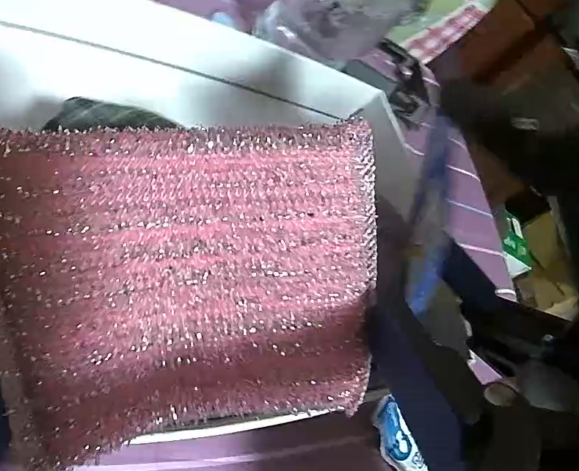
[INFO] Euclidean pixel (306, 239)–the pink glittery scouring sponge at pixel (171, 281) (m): 0.034
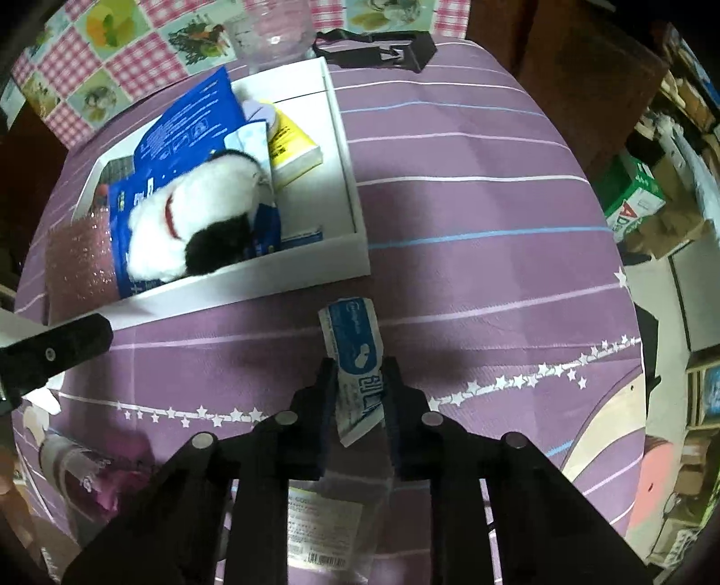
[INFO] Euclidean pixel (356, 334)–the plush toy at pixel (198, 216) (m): 0.091
